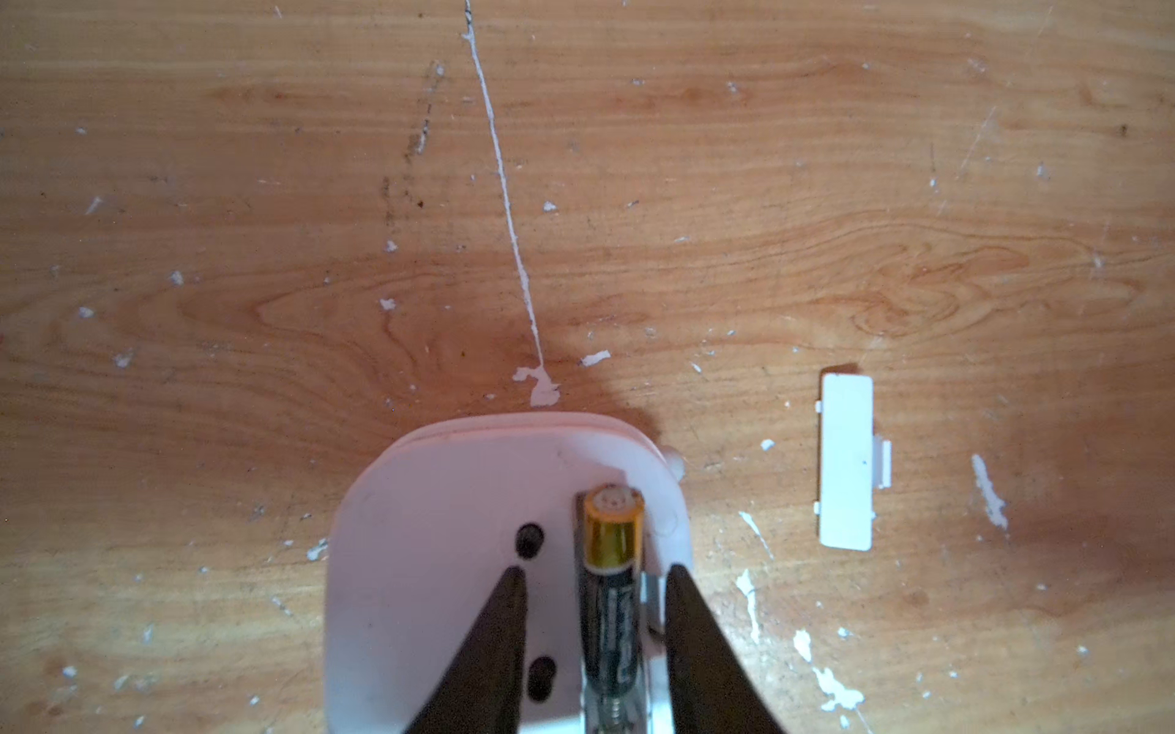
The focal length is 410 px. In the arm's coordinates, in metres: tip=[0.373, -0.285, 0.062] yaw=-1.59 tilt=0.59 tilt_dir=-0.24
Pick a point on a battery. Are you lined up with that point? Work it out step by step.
Battery: at (611, 573)
Spot straight below the gripper: (594, 588)
Gap right in the picture ≈ 0.002 m
Gap up in the picture ≈ 0.007 m
Picture right, in the arm's axes = (cos(yaw), sin(yaw)) = (cos(-1.59), sin(-1.59)) = (-0.019, -1.000)
Picture up, in the arm's axes = (-sin(yaw), cos(yaw)) = (1.000, -0.019)
Move = gap right × picture right + gap up × picture up = 0.002 × (-0.019, -1.000) + 0.007 × (1.000, -0.019) = (0.007, -0.002) m
New position = tip + move = (0.373, -0.285) + (0.007, -0.002) = (0.380, -0.287) m
Distance to move = √(0.007² + (-0.002)²) = 0.007 m
Lined up (within 0.02 m)? 0.007 < 0.02, so yes
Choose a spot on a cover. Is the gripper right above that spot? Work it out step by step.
Cover: at (846, 462)
Spot straight below the gripper: (594, 588)
Gap right in the picture ≈ 0.095 m
Gap up in the picture ≈ 0.021 m
Picture right, in the arm's axes = (cos(yaw), sin(yaw)) = (cos(-1.59), sin(-1.59)) = (-0.019, -1.000)
Picture up, in the arm's axes = (-sin(yaw), cos(yaw)) = (1.000, -0.019)
Move = gap right × picture right + gap up × picture up = 0.095 × (-0.019, -1.000) + 0.021 × (1.000, -0.019) = (0.019, -0.095) m
New position = tip + move = (0.373, -0.285) + (0.019, -0.095) = (0.392, -0.380) m
Distance to move = √(0.019² + (-0.095)²) = 0.097 m
Lined up (within 0.02 m)? 0.097 ≥ 0.02, so no
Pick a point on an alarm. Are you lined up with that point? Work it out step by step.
Alarm: at (446, 541)
Spot straight below the gripper: (594, 588)
Gap right in the picture ≈ -0.034 m
Gap up in the picture ≈ 0.010 m
Picture right, in the arm's axes = (cos(yaw), sin(yaw)) = (cos(-1.59), sin(-1.59)) = (-0.019, -1.000)
Picture up, in the arm's axes = (-sin(yaw), cos(yaw)) = (1.000, -0.019)
Move = gap right × picture right + gap up × picture up = -0.034 × (-0.019, -1.000) + 0.010 × (1.000, -0.019) = (0.011, 0.034) m
New position = tip + move = (0.373, -0.285) + (0.011, 0.034) = (0.384, -0.251) m
Distance to move = √(0.011² + 0.034²) = 0.036 m
Lined up (within 0.02 m)? 0.036 ≥ 0.02, so no
